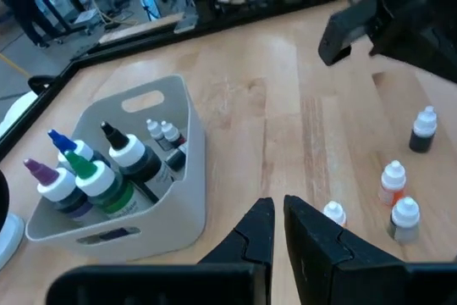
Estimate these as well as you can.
### Please estimate how far the small bottle at 426,124 lies ahead of the gripper tips along its pointing axis. (Unit: centimetres) Round it. Number only.
14

### Should the jaws be shifted right to match up with the small bottle at 426,124? (Y/N)
Y

